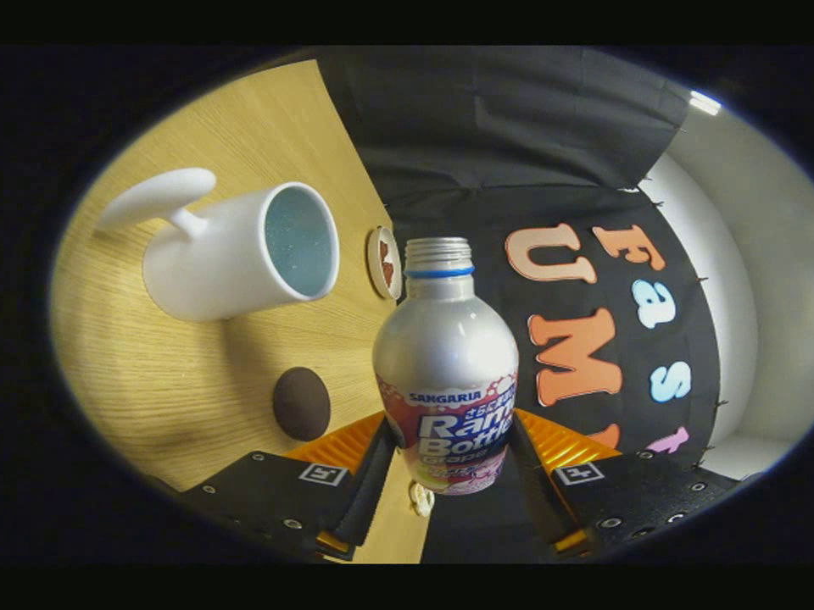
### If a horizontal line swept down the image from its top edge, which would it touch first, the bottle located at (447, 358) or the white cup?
the white cup

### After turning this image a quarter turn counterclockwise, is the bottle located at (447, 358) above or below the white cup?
above

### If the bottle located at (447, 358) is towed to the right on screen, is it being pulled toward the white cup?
no

